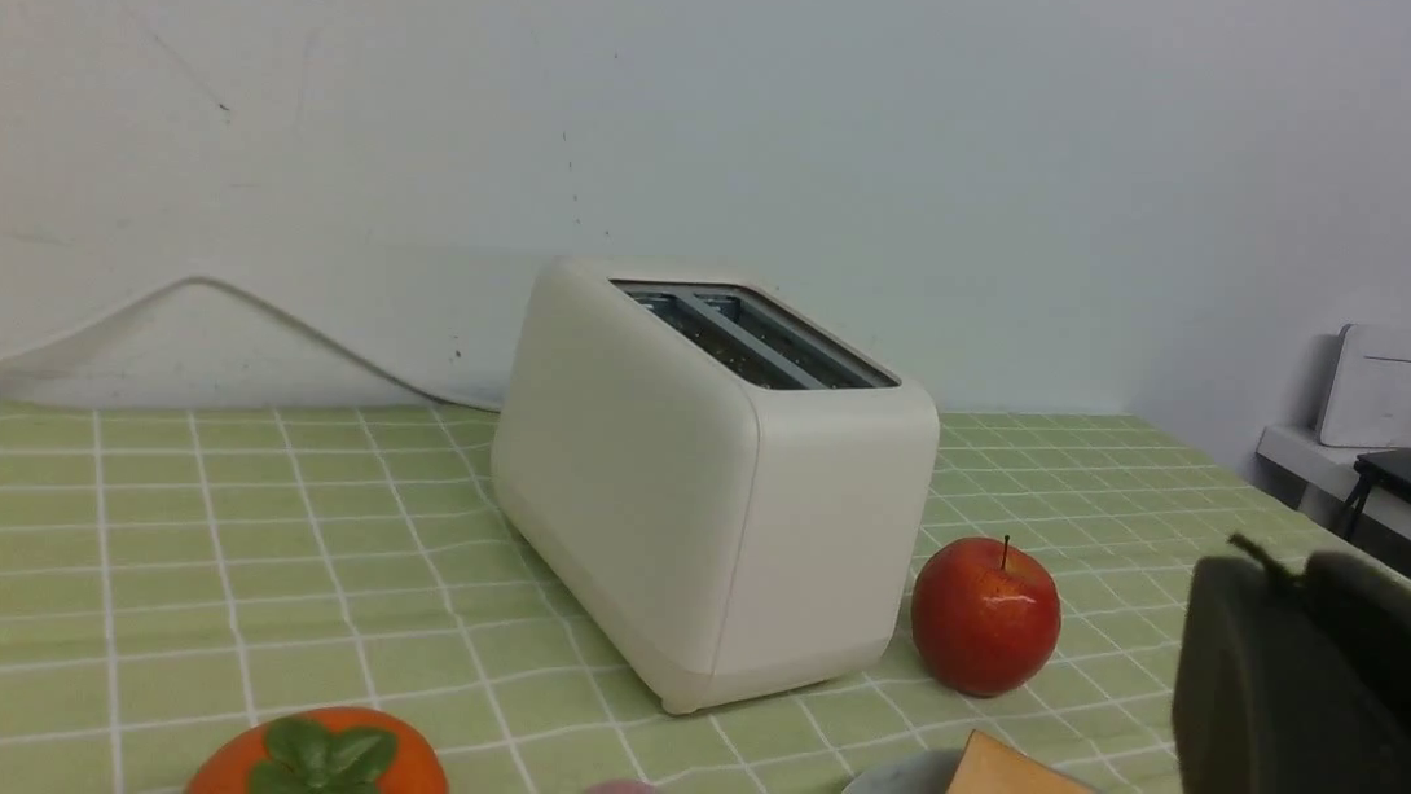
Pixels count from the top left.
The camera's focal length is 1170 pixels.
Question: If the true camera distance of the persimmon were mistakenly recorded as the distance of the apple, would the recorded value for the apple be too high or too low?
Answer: Too low

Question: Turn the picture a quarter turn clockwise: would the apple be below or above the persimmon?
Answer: Below

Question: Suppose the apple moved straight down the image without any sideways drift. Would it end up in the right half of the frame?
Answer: Yes

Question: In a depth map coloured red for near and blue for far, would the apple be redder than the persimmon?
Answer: No

